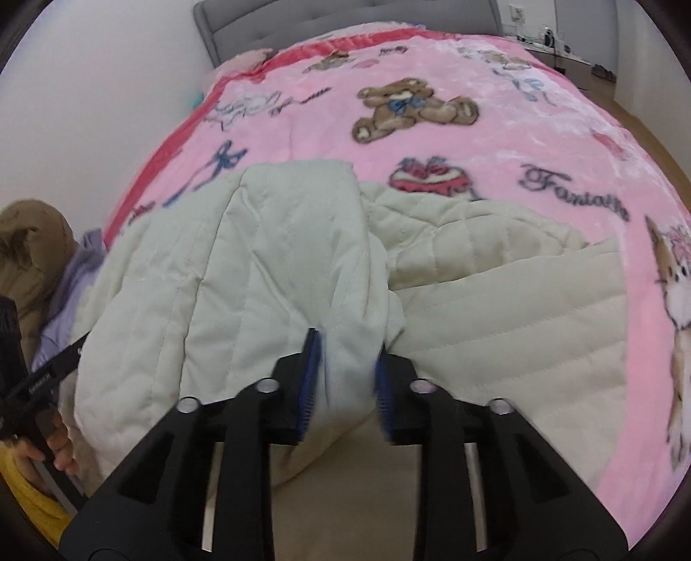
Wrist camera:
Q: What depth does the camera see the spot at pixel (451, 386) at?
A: Approximately 11.1 centimetres.
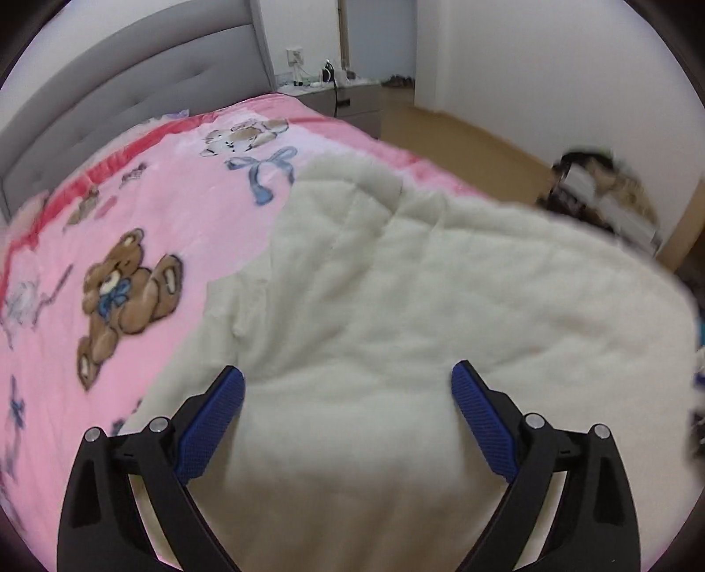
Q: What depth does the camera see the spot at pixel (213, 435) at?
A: Approximately 7.7 centimetres.
